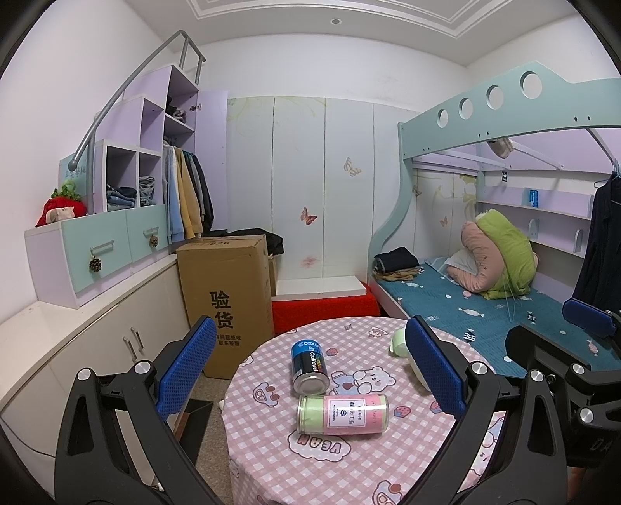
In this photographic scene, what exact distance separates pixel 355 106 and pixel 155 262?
5.924ft

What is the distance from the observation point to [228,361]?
4.050ft

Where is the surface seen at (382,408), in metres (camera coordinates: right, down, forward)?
(0.103, 0.229, 0.279)

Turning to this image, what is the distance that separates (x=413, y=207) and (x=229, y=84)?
1866 mm

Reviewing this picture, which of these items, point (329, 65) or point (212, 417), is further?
point (329, 65)

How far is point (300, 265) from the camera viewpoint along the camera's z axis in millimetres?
1908

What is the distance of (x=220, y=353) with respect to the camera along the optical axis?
4.013 ft

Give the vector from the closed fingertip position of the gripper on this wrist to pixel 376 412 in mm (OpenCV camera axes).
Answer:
(94, 198, 144)

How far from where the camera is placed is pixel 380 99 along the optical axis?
1669mm

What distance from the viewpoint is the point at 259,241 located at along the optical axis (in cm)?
121.0

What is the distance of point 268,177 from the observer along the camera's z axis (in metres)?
1.73

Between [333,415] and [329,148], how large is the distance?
177.2 centimetres

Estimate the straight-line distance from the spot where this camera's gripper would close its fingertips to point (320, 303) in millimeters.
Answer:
1477

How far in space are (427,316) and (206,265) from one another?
3.905ft

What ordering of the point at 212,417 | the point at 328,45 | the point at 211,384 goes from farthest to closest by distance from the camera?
the point at 328,45, the point at 211,384, the point at 212,417

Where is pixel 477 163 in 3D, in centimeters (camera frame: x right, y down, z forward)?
(161.9, -84.4, 178.5)

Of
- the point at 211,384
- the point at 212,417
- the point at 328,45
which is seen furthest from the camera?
the point at 328,45

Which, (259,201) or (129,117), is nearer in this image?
(129,117)

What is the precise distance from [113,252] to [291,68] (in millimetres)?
1836

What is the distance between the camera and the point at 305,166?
68.54 inches

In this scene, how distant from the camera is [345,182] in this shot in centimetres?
179.4

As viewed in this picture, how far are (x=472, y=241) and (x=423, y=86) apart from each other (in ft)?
4.92

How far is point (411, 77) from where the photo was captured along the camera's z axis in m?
1.63

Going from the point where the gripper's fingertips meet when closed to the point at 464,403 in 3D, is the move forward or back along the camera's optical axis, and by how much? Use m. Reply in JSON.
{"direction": "back", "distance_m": 0.075}

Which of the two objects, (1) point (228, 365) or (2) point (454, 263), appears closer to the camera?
(1) point (228, 365)

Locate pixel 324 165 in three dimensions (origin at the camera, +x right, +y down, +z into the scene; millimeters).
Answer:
(102, -649, 1751)

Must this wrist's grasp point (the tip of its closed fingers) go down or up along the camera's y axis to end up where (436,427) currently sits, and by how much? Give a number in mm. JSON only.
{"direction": "down", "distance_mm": 259}
